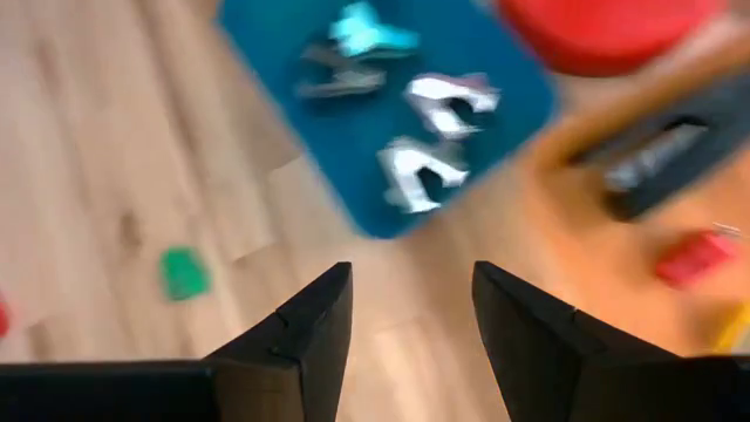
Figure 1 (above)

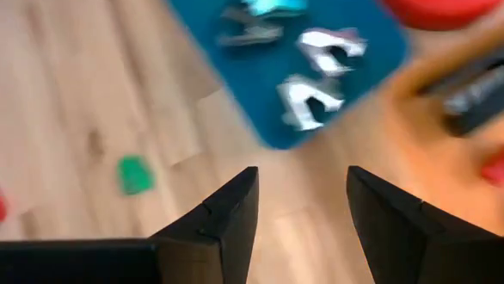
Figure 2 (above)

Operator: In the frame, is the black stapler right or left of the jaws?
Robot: right
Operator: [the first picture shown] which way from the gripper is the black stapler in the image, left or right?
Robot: right
